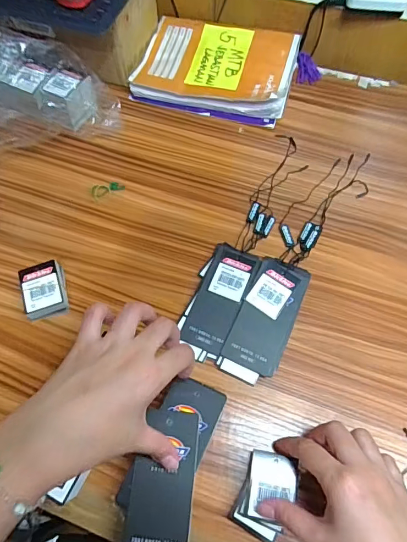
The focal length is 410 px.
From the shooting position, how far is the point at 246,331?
0.40 meters

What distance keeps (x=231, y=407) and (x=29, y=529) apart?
0.50 metres

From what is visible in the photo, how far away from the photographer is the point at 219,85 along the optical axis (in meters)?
0.55

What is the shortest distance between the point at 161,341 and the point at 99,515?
0.17 m

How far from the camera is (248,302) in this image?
407 mm

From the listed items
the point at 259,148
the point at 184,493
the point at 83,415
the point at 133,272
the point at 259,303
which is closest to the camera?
the point at 83,415

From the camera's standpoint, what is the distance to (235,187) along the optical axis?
0.49 m

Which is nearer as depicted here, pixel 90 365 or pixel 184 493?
pixel 90 365

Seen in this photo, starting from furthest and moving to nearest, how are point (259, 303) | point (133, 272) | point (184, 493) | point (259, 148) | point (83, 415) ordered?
point (259, 148), point (133, 272), point (259, 303), point (184, 493), point (83, 415)

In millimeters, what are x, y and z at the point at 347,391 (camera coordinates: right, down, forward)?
(133, 112, 377)

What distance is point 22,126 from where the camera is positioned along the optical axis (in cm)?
46.8

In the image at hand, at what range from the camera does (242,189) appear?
48.2cm

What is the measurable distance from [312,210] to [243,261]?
0.11 meters

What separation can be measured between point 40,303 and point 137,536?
0.22 m

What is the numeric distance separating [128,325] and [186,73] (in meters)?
0.40

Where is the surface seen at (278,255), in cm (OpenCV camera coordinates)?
(8.1, -1.6, 44.0)

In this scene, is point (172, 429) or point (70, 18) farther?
point (70, 18)

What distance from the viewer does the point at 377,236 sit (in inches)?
17.65

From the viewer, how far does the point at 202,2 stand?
56.9cm

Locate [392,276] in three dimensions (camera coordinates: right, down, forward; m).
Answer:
(0.199, 0.006, 0.428)

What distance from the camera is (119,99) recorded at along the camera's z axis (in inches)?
20.94

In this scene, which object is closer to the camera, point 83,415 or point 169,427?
point 83,415

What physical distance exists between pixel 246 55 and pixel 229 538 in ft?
1.85
